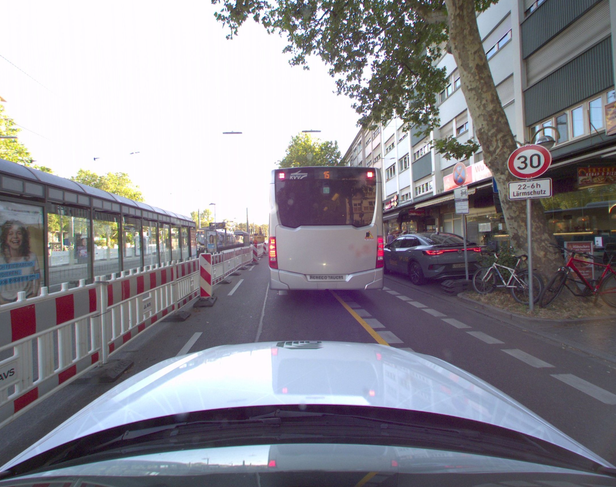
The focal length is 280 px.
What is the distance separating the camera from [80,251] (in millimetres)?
2774

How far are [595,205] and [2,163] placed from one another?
23.7m

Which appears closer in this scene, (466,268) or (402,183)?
(466,268)

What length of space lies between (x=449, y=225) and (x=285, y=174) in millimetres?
16056

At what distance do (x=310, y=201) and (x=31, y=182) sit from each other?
534 cm

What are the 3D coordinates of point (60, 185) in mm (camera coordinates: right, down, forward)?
(-5417, -1254, 5767)

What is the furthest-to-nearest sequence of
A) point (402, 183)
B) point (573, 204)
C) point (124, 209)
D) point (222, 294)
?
1. point (402, 183)
2. point (573, 204)
3. point (124, 209)
4. point (222, 294)

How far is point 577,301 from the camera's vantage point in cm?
538

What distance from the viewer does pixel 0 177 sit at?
4.34m

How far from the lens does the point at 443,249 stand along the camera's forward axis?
8.11 m

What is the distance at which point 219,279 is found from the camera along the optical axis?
899 cm

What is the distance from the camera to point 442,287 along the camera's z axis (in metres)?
7.54

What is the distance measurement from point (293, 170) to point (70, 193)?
503 centimetres

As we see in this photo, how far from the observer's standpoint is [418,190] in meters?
22.2

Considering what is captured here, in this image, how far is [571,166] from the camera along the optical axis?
30.9 ft

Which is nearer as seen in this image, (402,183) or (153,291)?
(153,291)

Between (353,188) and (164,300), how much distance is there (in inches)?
170

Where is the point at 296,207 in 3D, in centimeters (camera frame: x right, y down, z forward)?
(-24, -76, 590)

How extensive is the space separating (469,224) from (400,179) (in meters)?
10.5

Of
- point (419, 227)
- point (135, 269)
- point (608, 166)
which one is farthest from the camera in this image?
point (419, 227)

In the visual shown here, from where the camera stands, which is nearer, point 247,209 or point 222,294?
point 222,294

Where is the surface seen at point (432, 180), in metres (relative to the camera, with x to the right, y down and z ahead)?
(8.76, -4.41, 19.92)

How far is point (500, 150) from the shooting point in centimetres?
551
